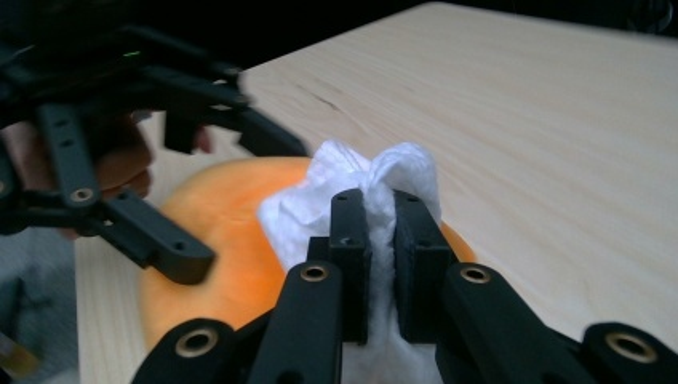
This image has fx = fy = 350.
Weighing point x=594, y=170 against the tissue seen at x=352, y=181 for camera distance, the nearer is the tissue seen at x=352, y=181.
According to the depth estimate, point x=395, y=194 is ten centimetres from the camera.
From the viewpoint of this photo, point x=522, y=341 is five centimetres away.
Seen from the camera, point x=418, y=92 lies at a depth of thirty-eight centimetres.
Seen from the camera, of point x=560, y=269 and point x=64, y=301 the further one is point x=64, y=301.
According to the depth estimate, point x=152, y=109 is seventeen centimetres from the camera.
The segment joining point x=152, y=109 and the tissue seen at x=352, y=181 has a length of twelve centimetres.
